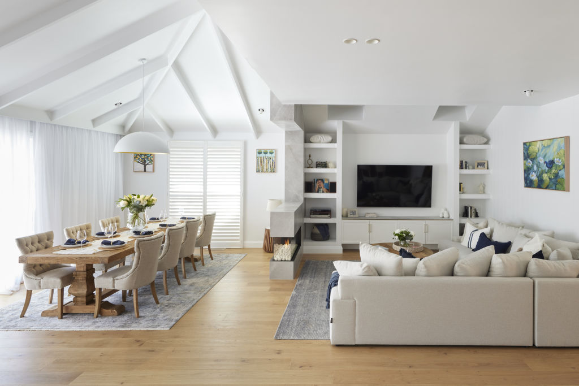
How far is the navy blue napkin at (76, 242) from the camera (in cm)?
429.7
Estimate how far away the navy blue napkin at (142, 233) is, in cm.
504.3
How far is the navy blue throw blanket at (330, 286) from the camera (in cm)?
371.7
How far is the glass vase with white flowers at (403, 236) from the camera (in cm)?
557.4
